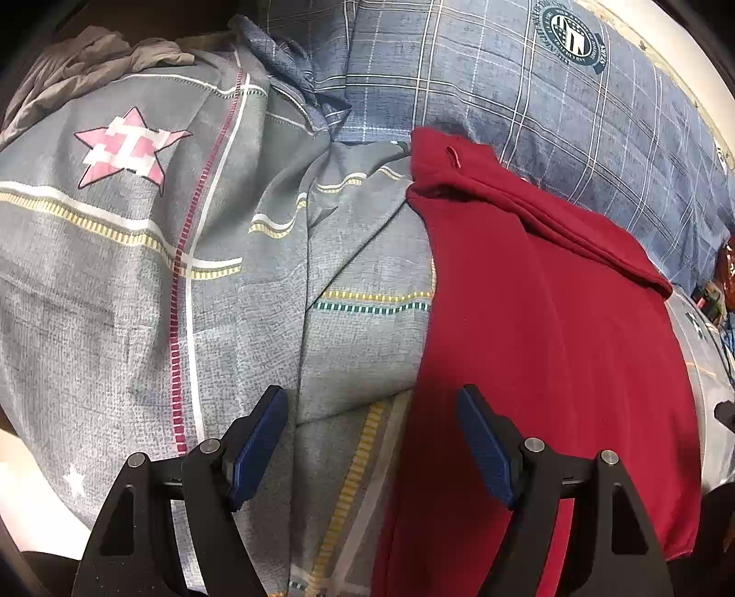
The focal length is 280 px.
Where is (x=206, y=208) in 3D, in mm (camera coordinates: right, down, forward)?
(-120, -76, 172)

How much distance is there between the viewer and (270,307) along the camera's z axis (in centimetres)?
15.0

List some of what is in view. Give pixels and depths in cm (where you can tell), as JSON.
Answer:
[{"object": "blue plaid pillow", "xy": [528, 82]}, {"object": "grey bedsheet", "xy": [137, 294], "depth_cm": 11.2}, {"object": "dark red garment", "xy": [542, 322], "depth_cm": 15.2}]

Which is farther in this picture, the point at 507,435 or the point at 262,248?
the point at 262,248

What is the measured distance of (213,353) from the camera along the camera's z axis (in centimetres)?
13.0

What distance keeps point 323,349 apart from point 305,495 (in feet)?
0.249

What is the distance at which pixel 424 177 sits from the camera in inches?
9.43

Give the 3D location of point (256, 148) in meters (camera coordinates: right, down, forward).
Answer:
(-0.102, -0.147, 0.209)

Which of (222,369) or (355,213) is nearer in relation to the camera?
(222,369)

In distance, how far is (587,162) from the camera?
1.060 ft

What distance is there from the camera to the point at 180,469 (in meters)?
0.062

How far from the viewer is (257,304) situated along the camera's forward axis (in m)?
0.148

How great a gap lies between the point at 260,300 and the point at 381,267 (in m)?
0.084

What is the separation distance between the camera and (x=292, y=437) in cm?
11.7

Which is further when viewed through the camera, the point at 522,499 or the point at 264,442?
the point at 264,442

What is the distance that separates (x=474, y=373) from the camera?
138 millimetres

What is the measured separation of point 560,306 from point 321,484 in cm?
20.2

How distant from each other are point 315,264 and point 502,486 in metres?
0.158
